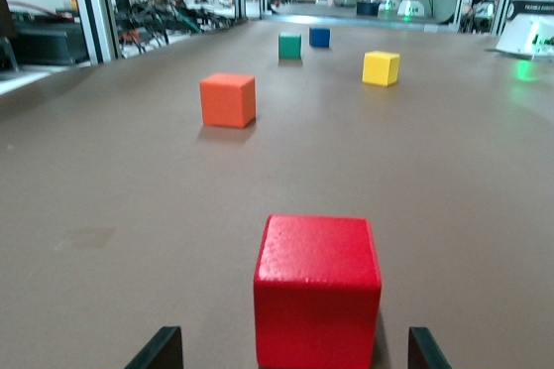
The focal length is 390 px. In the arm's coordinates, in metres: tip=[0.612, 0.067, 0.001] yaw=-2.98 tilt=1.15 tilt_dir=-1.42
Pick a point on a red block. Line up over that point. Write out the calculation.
Red block: at (317, 290)
Going straight down, the gripper lands at: (296, 336)
Offset right in the picture ≈ 0.008 m
Offset up in the picture ≈ -0.006 m (measured parallel to the ground, though from here the point appears above the landing spot)
Picture right, in the arm's axes = (cos(yaw), sin(yaw)) = (cos(-2.98), sin(-2.98)) = (-0.987, -0.161)
Picture up, in the arm's axes = (-sin(yaw), cos(yaw)) = (0.161, -0.987)
Move = offset right × picture right + offset up × picture up = 0.008 × (-0.987, -0.161) + (-0.006) × (0.161, -0.987) = (-0.009, 0.005) m
Goal = tip + move = (0.612, 0.067) + (-0.009, 0.005) = (0.603, 0.072) m
Distance to move = √((-0.009)² + 0.005²) = 0.010 m
Lined up before moving (within 0.02 m)? 0.010 < 0.02, so yes
